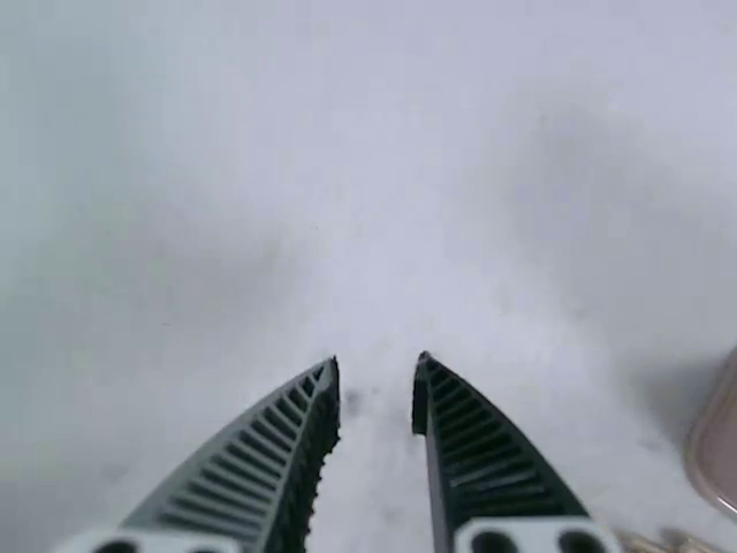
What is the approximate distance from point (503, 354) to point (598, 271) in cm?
5.5

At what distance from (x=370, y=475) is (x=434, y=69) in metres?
0.178

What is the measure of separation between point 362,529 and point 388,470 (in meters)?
0.022

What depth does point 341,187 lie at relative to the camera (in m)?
0.223

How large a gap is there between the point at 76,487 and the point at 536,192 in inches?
8.43

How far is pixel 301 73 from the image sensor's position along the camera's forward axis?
0.237 metres

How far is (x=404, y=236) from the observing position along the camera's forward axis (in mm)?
218

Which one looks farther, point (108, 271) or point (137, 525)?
point (108, 271)

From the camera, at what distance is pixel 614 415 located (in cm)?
20.3

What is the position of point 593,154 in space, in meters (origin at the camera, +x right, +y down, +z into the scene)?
(0.100, -0.054, 0.232)

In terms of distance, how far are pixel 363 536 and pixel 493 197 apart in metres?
0.144

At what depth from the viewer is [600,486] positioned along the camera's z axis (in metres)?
0.196

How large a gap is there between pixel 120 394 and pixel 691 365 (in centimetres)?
22.4

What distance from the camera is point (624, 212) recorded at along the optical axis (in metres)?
0.226

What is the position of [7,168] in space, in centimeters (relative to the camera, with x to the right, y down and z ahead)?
(-15.1, -4.6, 21.8)

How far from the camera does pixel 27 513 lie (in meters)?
0.185

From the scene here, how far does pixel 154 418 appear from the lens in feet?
0.642

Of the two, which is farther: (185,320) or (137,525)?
(185,320)

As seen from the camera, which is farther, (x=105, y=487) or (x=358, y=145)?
(x=358, y=145)

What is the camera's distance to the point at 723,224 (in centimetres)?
22.7

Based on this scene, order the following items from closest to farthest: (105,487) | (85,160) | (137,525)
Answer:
1. (137,525)
2. (105,487)
3. (85,160)

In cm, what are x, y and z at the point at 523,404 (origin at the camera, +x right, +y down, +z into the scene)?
(6.0, 4.9, 20.2)

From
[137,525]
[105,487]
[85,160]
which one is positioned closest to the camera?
[137,525]
